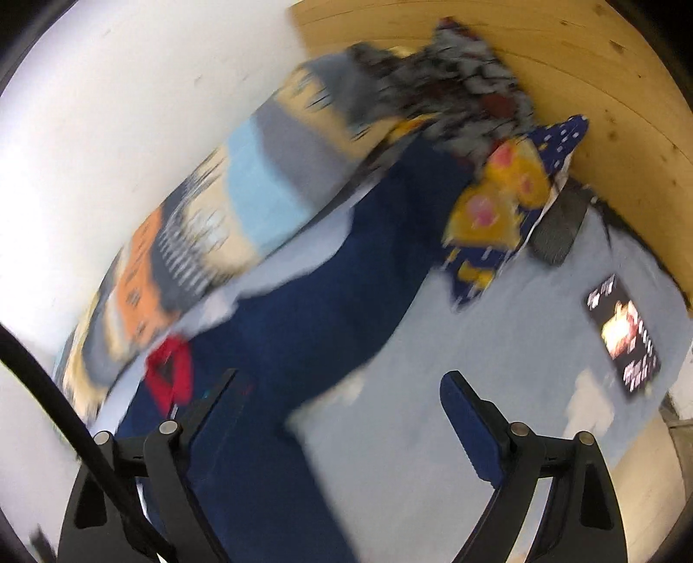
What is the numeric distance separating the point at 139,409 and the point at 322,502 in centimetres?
55.6

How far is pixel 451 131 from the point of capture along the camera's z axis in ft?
1.002

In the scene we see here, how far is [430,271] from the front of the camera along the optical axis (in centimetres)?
38.1

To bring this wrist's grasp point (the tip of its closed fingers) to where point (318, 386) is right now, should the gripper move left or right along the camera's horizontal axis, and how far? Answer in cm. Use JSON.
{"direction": "left", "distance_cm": 3.5}

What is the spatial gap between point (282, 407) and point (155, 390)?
389mm

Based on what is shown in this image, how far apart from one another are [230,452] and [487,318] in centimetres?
45.8

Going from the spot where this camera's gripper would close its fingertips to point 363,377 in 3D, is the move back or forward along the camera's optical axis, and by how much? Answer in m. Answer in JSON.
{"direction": "forward", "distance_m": 0.226}

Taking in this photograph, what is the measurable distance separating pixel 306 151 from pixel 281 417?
0.426 metres

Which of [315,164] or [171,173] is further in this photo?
[171,173]

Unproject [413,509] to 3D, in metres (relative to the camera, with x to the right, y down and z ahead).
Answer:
(0.091, 0.271, 0.253)

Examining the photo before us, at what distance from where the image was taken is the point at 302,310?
41.2cm

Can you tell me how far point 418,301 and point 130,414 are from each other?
791mm

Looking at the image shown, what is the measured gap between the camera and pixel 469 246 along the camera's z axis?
1.065 feet

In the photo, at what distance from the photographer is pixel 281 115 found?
0.409 m

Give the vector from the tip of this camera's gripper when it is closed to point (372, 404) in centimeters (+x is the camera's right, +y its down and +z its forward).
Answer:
(3.8, 10.6, 20.6)

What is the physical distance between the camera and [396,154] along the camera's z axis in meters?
0.364

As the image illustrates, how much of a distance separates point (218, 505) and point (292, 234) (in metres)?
0.539

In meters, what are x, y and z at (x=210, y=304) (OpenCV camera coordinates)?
(-0.297, 0.014, 0.547)

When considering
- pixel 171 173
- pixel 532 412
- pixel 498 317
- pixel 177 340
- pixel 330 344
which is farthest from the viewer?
pixel 171 173

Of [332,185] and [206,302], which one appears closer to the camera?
[332,185]

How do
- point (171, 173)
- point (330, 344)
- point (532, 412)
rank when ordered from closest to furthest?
point (532, 412), point (330, 344), point (171, 173)

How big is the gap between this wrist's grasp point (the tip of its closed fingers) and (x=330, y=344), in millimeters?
251

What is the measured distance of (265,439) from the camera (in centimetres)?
35.8

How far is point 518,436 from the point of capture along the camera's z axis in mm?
63

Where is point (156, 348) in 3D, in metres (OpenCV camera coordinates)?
(-0.468, 0.128, 0.541)

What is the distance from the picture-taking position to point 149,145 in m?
0.633
